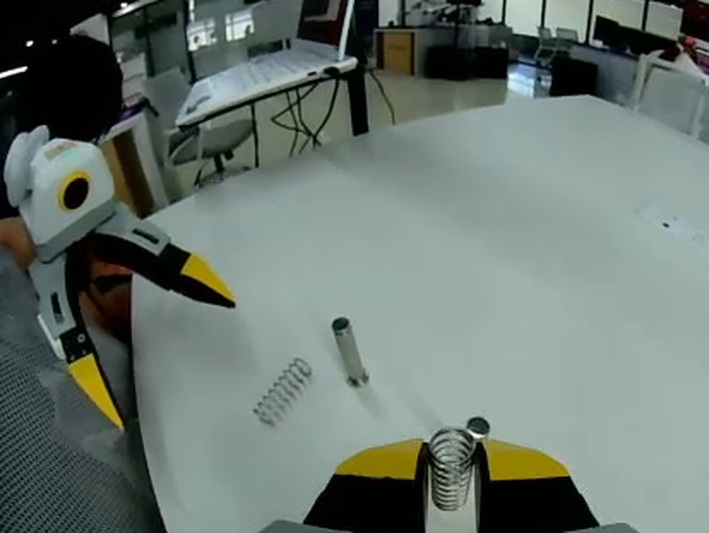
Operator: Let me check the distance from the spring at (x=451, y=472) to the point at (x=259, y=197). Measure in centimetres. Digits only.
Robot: 45.7
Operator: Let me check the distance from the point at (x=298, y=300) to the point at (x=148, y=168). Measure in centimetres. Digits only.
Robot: 203.8
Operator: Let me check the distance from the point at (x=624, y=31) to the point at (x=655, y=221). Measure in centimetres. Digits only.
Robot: 510.3
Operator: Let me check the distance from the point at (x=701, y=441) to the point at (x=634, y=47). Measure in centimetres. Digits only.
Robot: 527.3
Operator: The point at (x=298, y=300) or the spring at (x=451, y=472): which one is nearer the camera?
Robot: spring at (x=451, y=472)
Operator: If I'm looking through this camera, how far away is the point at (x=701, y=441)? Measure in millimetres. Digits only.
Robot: 140
